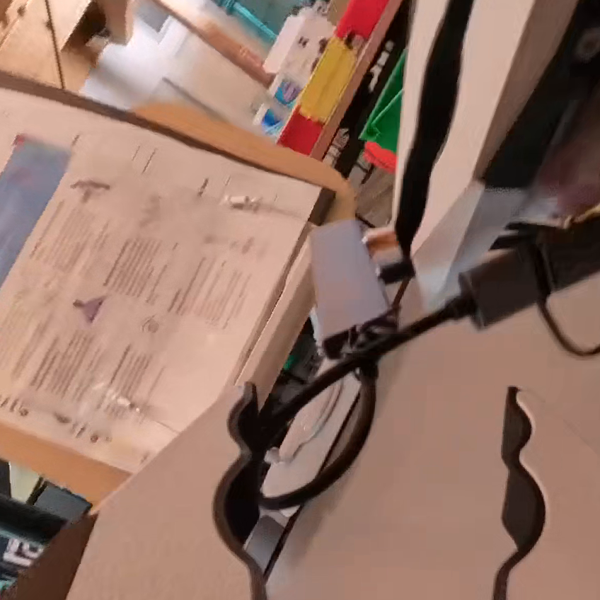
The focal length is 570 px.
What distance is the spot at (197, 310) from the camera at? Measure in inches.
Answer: Approx. 19.6 inches
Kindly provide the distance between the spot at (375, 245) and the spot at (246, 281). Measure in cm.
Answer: Approx. 29.1 centimeters
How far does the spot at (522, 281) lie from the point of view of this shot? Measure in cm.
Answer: Approx. 14.5 centimeters
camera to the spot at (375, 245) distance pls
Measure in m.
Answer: Approx. 0.216 meters
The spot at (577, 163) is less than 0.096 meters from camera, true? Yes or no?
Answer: No
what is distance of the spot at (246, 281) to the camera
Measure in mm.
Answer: Approx. 498 millimeters
